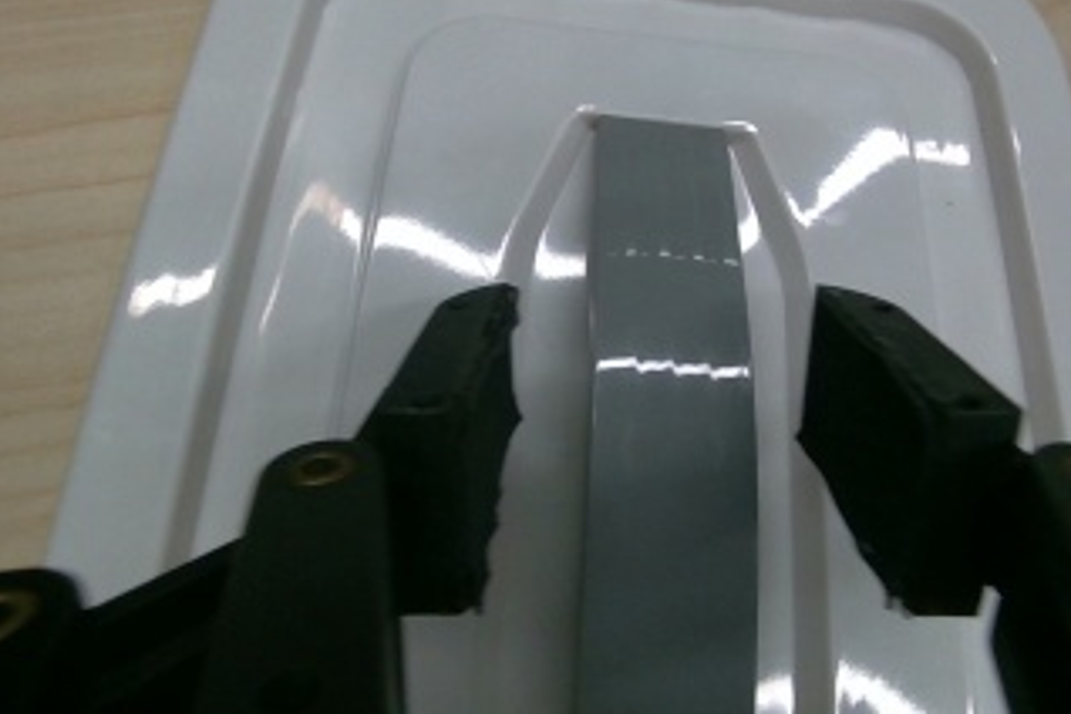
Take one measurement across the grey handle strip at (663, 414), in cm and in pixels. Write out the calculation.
Physical size ≈ 2.3 cm
Endpoints: (594, 414), (752, 414)
Size in the image = 752 - 594 = 158 px
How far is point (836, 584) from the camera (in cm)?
12.4
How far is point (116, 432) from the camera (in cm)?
11.3
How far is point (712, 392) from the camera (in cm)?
11.3
